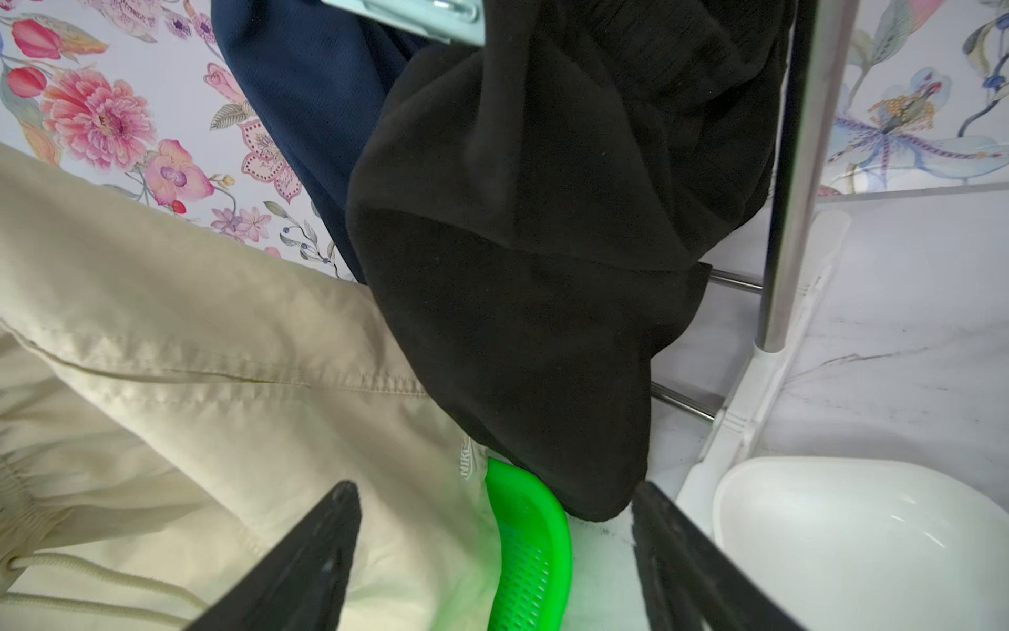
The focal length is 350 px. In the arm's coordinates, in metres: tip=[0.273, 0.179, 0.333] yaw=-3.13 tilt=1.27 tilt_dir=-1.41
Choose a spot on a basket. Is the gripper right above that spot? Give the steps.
Basket: pixel (548, 590)
Going straight down, the gripper lands at: (654, 623)
Gap right in the image ≈ -0.061 m
Gap up in the image ≈ 0.013 m
Image right, in the arm's axes = (cos(yaw), sin(yaw)) = (cos(-3.13), sin(-3.13)) = (-1.000, -0.012)
Image up, in the arm's axes = (-sin(yaw), cos(yaw)) = (0.012, -1.000)
Move = gap right · image right + gap up · image up = -0.061 · (-1.000, -0.012) + 0.013 · (0.012, -1.000) = (0.061, -0.012) m
New position = tip + move = (0.273, 0.179) + (0.061, -0.012) = (0.334, 0.167) m
Length of the move = √(0.061² + (-0.012)²) = 0.062 m
Lined up (within 0.02 m)? 0.062 ≥ 0.02, so no
